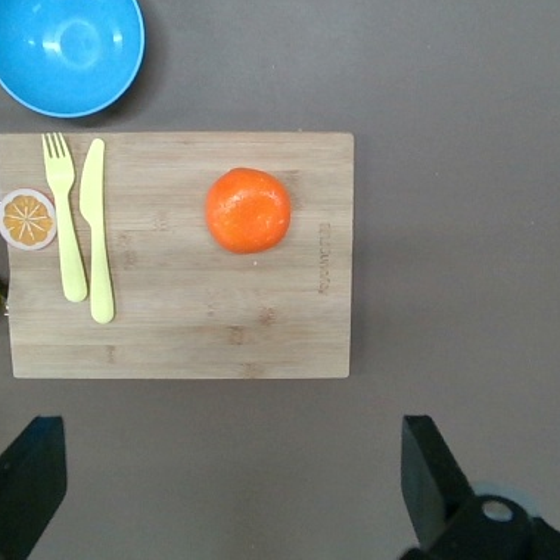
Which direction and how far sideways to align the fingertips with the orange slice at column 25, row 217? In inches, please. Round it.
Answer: left by 9 inches
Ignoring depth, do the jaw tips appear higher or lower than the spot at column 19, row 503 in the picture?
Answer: higher
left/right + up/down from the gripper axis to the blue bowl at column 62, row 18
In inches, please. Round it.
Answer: left by 7 inches, up by 8 inches
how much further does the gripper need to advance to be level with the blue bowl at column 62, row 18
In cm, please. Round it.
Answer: 36 centimetres
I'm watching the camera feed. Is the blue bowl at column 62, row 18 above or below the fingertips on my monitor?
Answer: above
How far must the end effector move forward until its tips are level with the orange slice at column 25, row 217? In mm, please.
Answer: 366 millimetres
